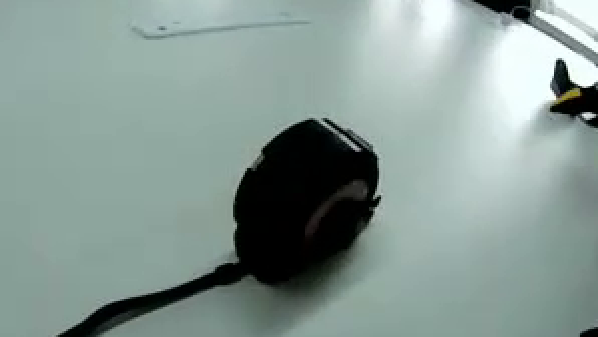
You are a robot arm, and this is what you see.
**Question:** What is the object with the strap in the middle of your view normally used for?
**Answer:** Measuring lengths

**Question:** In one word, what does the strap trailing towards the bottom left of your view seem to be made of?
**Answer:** Fabric

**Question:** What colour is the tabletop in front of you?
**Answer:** The tabletop is white.

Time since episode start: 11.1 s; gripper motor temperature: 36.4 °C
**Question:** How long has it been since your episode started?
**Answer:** It has been 11.1 s since the episode started.

